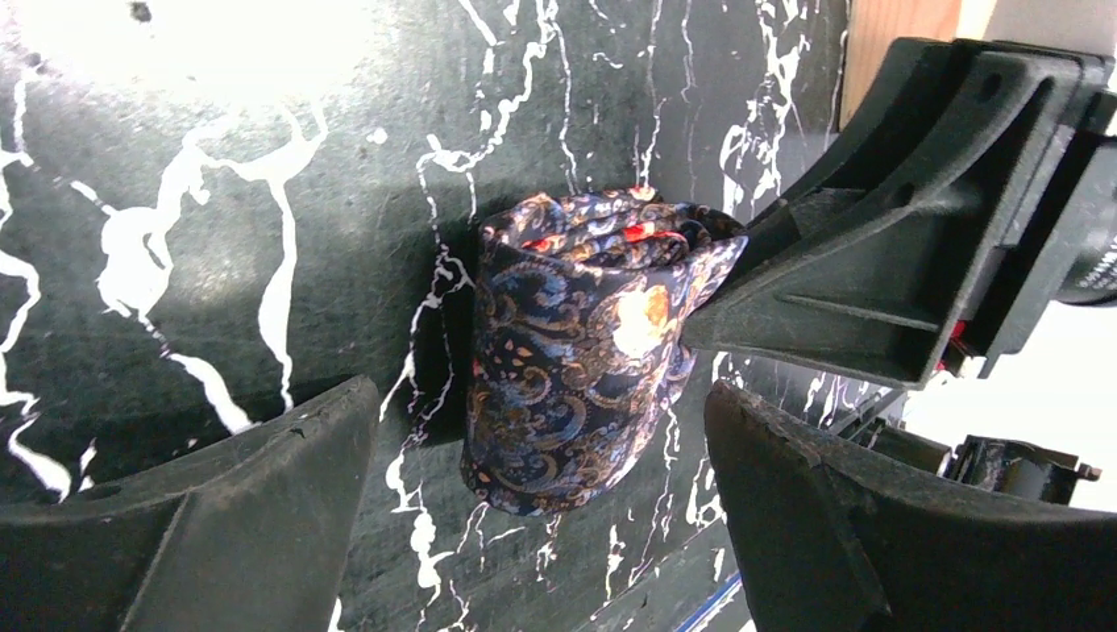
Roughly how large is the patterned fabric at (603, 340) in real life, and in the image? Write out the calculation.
True size ~ 9.8 cm
Opposite edges: (591, 498), (616, 191)
Apparent size = sqrt((616 - 591)**2 + (498 - 191)**2) = 308 px
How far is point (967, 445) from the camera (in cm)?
44.3
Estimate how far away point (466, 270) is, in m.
0.16
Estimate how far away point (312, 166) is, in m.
0.13
